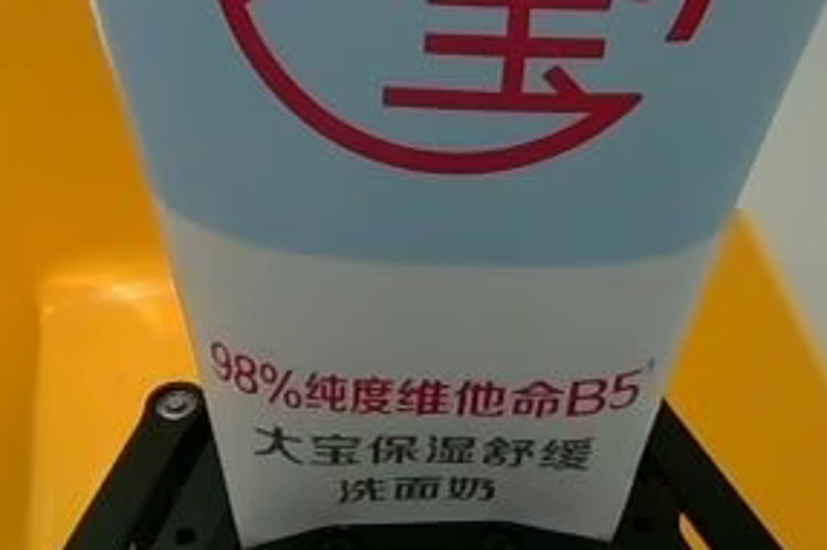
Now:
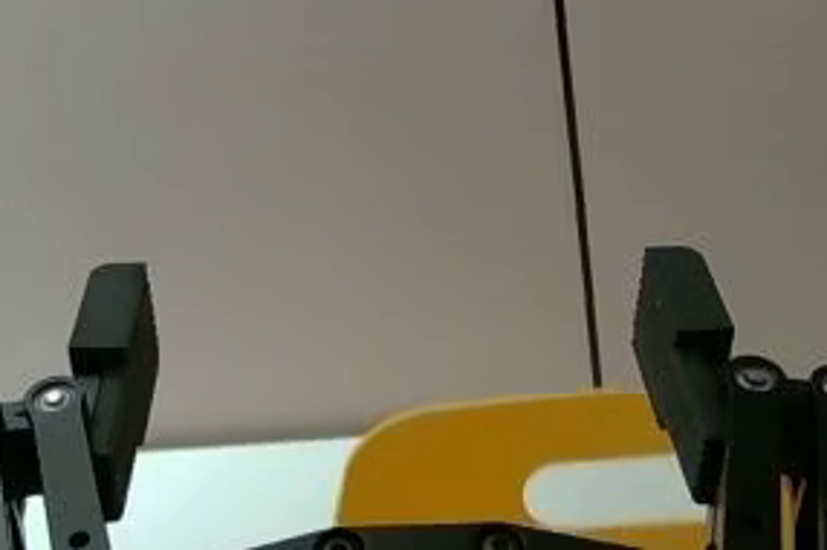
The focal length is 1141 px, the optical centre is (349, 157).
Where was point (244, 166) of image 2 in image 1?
out of view
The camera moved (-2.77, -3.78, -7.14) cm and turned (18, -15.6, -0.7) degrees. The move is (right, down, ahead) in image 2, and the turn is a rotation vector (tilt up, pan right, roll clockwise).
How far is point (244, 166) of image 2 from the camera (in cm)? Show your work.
Match in image 1: out of view, so can't triangulate
Depth by eye ≈ 46.7 cm
